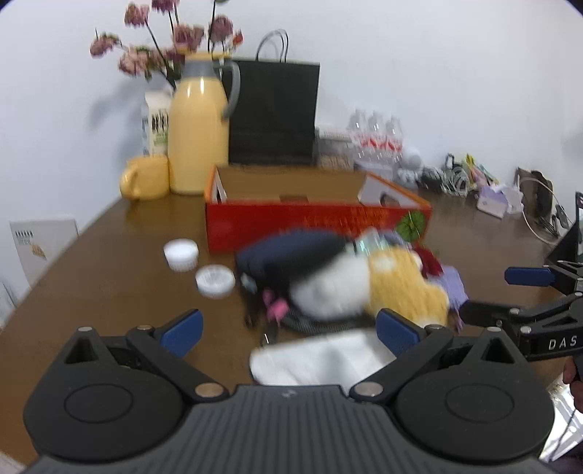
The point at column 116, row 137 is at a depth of 68.0cm.
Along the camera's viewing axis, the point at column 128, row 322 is 21.4cm out.
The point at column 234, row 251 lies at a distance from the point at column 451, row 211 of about 58.5cm.
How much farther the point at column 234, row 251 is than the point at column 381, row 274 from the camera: 12.6cm.
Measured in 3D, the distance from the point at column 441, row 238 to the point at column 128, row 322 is 50.7cm.
